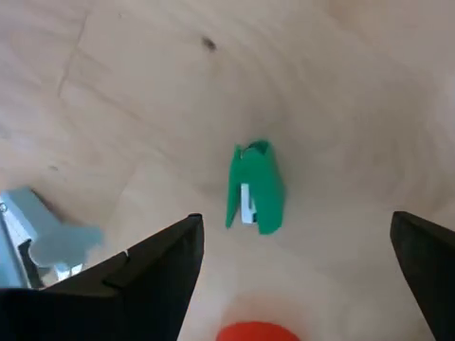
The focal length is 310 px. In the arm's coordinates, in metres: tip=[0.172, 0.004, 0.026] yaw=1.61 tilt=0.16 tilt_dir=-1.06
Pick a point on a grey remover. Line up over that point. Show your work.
Grey remover: pixel (28, 232)
Spot straight below the gripper: (300, 185)
Error right in the image ~ -0.129 m
Error up in the image ~ -0.026 m
Image right, in the arm's axes = (cos(yaw), sin(yaw)) = (cos(1.61), sin(1.61)) = (-0.039, 0.999)
Image up, in the arm's axes = (-sin(yaw), cos(yaw)) = (-0.999, -0.039)
Move = error right * image right + error up * image up = -0.129 * (-0.039, 0.999) + (-0.026) * (-0.999, -0.039) = (0.031, -0.128) m
Goal = tip + move = (0.172, 0.004) + (0.031, -0.128) = (0.203, -0.124) m
Distance to move = sqrt(0.031**2 + (-0.128)**2) = 0.132 m
Lined up already (within 0.02 m)? 0.132 >= 0.02, so no
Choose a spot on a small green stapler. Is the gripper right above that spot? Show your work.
Small green stapler: pixel (253, 186)
Spot straight below the gripper: (300, 185)
Error right in the image ~ -0.019 m
Error up in the image ~ 0.005 m
Image right, in the arm's axes = (cos(yaw), sin(yaw)) = (cos(1.61), sin(1.61)) = (-0.039, 0.999)
Image up, in the arm's axes = (-sin(yaw), cos(yaw)) = (-0.999, -0.039)
Move = error right * image right + error up * image up = -0.019 * (-0.039, 0.999) + 0.005 * (-0.999, -0.039) = (-0.004, -0.019) m
Goal = tip + move = (0.172, 0.004) + (-0.004, -0.019) = (0.168, -0.015) m
Distance to move = sqrt((-0.004)**2 + (-0.019)**2) = 0.019 m
Lined up (within 0.02 m)? 0.019 < 0.02, so yes
